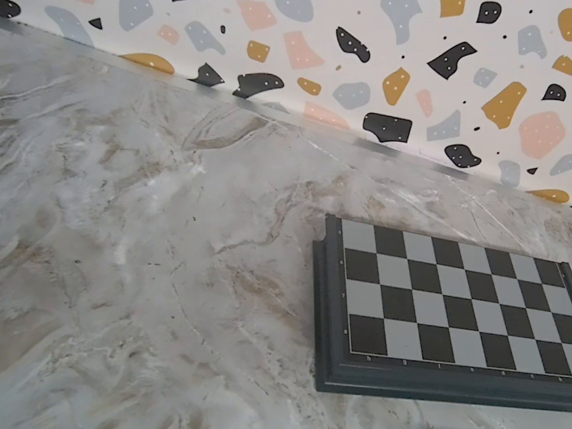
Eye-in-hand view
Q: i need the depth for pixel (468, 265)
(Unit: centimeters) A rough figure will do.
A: 38
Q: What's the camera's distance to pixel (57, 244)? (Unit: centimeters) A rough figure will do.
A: 34
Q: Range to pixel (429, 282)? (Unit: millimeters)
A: 358
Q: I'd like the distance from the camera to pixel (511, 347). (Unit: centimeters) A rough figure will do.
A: 34
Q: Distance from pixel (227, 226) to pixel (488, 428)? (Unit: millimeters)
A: 256
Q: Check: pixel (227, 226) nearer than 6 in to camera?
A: no
